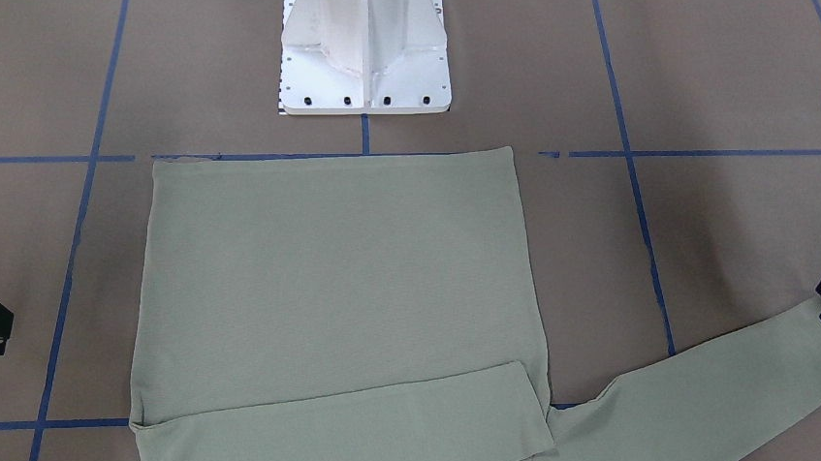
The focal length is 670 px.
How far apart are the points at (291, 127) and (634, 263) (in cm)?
54.6
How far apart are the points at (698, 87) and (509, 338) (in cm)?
56.4
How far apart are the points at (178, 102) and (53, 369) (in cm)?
44.7
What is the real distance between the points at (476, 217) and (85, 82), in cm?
63.7
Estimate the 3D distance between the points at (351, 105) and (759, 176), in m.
0.63
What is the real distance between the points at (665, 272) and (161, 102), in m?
0.79
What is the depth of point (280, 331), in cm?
87.7
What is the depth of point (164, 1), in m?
1.12
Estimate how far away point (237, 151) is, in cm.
99.7
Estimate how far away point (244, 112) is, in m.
1.02
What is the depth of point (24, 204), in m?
0.94
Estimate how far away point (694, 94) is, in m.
1.08
